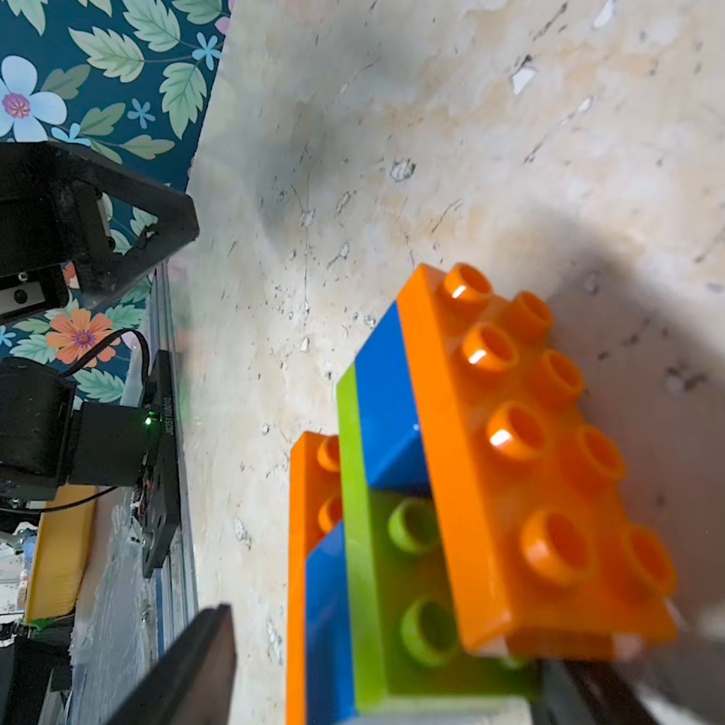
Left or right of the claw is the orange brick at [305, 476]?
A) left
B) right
A

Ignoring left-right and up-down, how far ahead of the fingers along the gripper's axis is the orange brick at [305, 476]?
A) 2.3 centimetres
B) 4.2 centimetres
A

